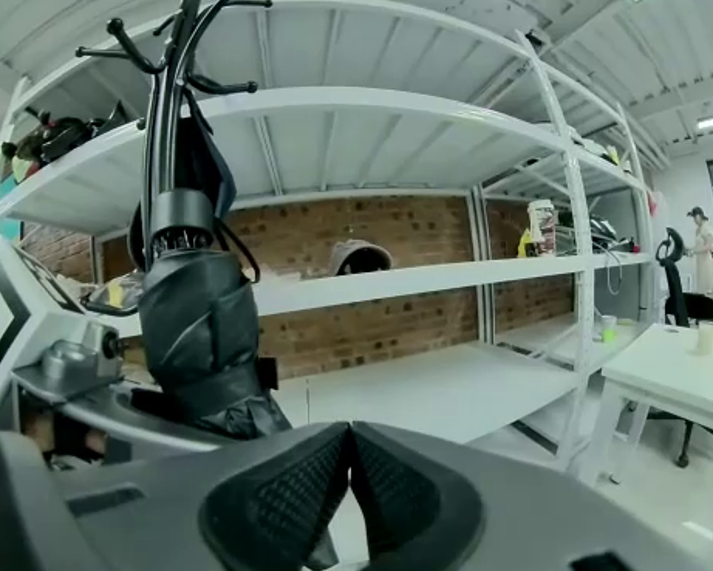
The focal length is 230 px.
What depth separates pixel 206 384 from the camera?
0.327 feet

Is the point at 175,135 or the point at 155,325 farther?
the point at 175,135

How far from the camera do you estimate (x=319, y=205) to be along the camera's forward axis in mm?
1094

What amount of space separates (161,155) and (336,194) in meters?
0.841

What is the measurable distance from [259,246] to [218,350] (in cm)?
104.0

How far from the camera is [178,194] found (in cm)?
11.8

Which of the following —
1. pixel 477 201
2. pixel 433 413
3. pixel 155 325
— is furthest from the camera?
pixel 477 201

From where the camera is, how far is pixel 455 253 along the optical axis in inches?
49.23

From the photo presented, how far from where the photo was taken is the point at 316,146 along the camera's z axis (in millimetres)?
657

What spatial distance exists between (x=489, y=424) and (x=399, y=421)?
264 mm

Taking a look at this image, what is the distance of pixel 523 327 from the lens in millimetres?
1331

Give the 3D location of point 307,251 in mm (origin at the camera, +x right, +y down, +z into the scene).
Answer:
(-232, -162, 1089)

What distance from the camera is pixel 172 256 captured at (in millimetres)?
107

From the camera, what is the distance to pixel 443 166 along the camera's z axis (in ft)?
2.902

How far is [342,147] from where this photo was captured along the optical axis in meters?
0.690

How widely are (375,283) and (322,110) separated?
399 millimetres

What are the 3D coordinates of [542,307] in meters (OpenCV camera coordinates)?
(1.341, 0.126, 1.425)

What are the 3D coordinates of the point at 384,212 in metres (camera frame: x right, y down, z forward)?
(0.139, -0.369, 1.164)

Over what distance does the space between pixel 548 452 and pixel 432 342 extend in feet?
2.668

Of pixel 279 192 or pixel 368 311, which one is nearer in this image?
pixel 279 192

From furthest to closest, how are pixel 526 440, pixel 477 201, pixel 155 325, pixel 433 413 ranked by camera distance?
pixel 477 201
pixel 526 440
pixel 433 413
pixel 155 325

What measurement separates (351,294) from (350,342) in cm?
72.6

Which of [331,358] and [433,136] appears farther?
[331,358]
